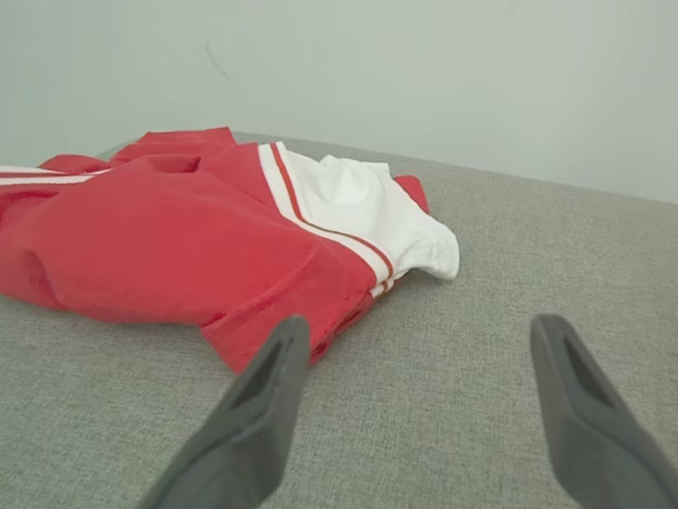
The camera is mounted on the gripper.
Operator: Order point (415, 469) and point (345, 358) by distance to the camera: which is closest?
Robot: Point (415, 469).
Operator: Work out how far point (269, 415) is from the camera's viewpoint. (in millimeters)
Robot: About 83 mm.
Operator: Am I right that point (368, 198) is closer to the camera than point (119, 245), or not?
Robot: Nope.
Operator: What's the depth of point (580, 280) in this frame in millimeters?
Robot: About 295 mm.
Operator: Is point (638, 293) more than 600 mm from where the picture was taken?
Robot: Nope.
